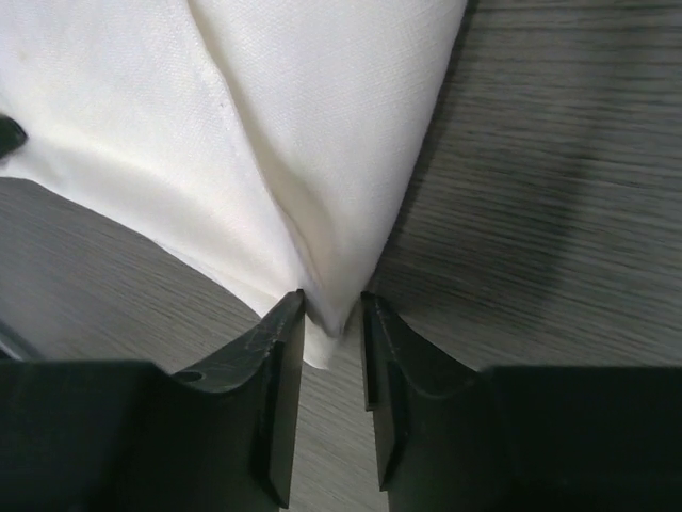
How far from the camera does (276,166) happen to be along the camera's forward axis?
0.466 ft

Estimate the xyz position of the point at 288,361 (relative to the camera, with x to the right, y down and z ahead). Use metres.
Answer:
(-0.013, 0.025, 0.098)

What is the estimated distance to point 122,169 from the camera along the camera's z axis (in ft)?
0.606

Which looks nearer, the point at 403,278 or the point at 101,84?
the point at 403,278

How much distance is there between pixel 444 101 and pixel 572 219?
0.153ft

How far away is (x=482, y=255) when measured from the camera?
0.410 feet

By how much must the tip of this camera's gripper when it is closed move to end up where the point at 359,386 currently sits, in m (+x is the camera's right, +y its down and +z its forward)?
(0.010, 0.036, 0.023)

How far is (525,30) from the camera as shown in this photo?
10.1 cm

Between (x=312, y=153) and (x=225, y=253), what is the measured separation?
0.061m

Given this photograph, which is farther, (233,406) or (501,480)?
(233,406)

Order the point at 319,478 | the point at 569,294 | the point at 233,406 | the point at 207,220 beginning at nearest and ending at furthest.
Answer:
1. the point at 233,406
2. the point at 569,294
3. the point at 207,220
4. the point at 319,478

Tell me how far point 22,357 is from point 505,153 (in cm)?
50.2

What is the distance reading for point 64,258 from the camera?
0.949ft

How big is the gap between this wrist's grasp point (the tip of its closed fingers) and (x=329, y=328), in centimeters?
0.9

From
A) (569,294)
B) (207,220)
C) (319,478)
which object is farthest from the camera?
(319,478)

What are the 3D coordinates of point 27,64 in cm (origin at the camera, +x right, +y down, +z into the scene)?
(-14.9, -9.0, 19.5)

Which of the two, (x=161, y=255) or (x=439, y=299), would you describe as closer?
(x=439, y=299)

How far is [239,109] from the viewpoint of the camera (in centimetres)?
14.1

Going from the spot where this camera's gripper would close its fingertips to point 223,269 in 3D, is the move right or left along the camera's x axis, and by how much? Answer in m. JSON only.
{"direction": "left", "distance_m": 0.047}

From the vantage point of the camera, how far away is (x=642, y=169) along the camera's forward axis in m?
0.097

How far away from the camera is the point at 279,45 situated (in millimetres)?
126

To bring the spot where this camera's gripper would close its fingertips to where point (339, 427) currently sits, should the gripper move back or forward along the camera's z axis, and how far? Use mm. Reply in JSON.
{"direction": "forward", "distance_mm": 38}

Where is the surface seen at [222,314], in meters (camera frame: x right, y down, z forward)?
(-0.060, 0.029, 0.208)

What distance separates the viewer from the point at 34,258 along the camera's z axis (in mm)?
320

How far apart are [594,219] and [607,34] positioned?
4.3 centimetres

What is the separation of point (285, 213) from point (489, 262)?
0.227ft

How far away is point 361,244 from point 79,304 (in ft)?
0.855
